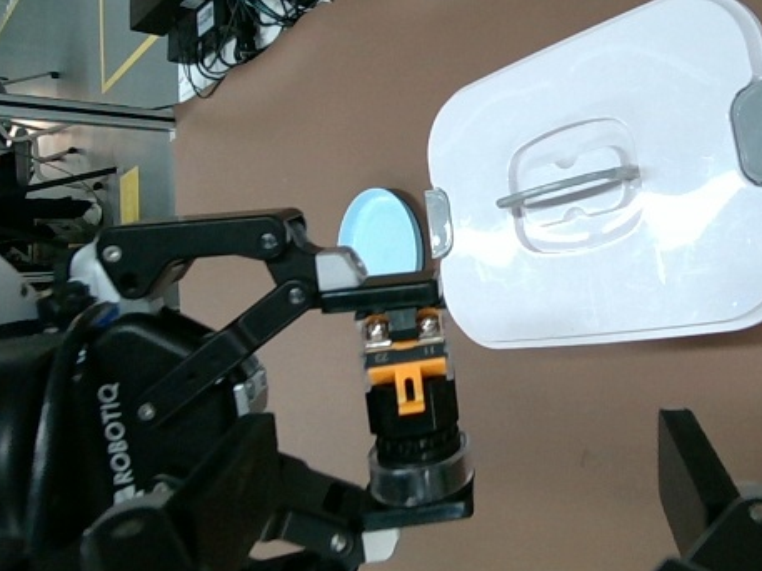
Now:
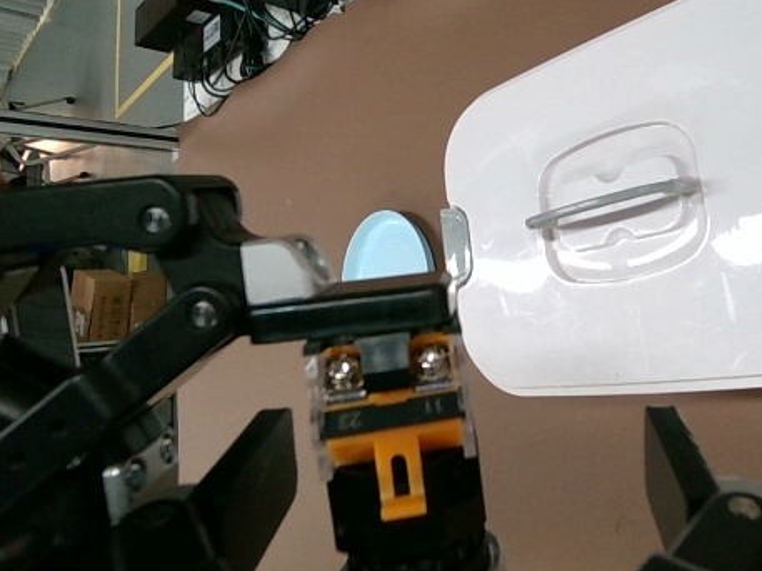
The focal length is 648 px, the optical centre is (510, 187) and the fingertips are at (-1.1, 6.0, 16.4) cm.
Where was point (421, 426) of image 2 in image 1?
[422, 361]
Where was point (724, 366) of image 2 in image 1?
[656, 320]
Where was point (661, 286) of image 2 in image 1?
[607, 255]
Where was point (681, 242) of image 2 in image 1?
[623, 219]
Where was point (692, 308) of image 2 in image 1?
[631, 273]
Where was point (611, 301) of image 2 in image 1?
[567, 268]
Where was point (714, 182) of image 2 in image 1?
[649, 169]
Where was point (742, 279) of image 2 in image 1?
[670, 249]
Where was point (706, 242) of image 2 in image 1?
[642, 219]
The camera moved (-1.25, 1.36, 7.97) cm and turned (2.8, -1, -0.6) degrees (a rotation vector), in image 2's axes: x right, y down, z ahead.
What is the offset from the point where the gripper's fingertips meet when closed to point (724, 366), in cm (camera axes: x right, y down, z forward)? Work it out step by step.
Same point in image 1: (656, 320)
Lens distortion: small
Without the rotation = (656, 320) rotated by (-2.8, 1, 0.6) degrees = (668, 356)
Shift in x = 668 - 724 = -56 px
Pixels from centre = 668 - 510 = 158 px
Depth = (focal length * move right - pixels from centre * move ahead) / shift = (648 * (-1.25) - 158 * 7.97) / (-56) = (-810 - 1259.26) / (-56) = -2069.26 / (-56) = 37.0 cm
Right of the camera = (x - centre x) * depth / focal length = (724 - 510) * 37.0 / 648 = 12.2 cm
Down from the camera = (y - centre y) * depth / focal length = (366 - 187) * 37.0 / 648 = 10.2 cm
From the fingertips = (right, down, depth) - fingertips = (12.2, 10.2, 37.0) - (-1.1, 6.0, 16.4) = (13.3, 4.2, 20.6) cm
Would the fingertips close on that exact spot? no
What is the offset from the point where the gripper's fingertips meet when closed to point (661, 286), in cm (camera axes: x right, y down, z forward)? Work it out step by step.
Same point in image 1: (607, 255)
Lens distortion: small
Without the rotation = (607, 255) rotated by (-2.8, 1, 0.6) degrees = (618, 289)
Shift in x = 618 - 661 = -43 px
Pixels from centre = 618 - 510 = 108 px
Depth = (focal length * move right - pixels from centre * move ahead) / shift = (648 * (-1.25) - 108 * 7.97) / (-43) = (-810 - 860.76) / (-43) = -1670.76 / (-43) = 38.9 cm
Right of the camera = (x - centre x) * depth / focal length = (661 - 510) * 38.9 / 648 = 9.1 cm
Down from the camera = (y - centre y) * depth / focal length = (286 - 187) * 38.9 / 648 = 5.9 cm
From the fingertips = (right, down, depth) - fingertips = (9.1, 5.9, 38.9) - (-1.1, 6.0, 16.4) = (10.2, -0.1, 22.5) cm
Would the fingertips close on that exact spot? no
